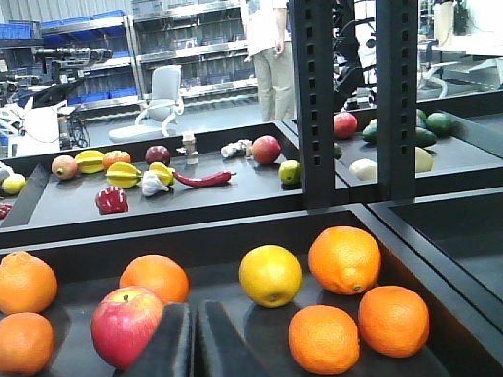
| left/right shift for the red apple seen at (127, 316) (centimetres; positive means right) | -6.9 |
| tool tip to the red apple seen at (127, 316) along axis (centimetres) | 36.9 |
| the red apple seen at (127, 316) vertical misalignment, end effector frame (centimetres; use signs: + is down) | 22.8 |
